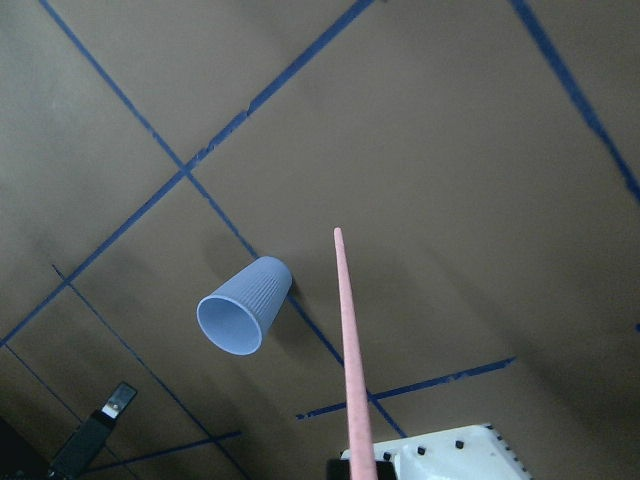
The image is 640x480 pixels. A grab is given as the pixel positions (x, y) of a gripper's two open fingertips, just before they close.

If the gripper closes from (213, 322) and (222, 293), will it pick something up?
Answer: No

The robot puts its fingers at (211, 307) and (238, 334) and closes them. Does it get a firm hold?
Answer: No

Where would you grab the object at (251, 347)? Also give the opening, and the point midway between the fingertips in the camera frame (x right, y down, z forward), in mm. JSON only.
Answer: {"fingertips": [[209, 289], [266, 340]], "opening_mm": 90, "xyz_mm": [-98, 90, 544]}

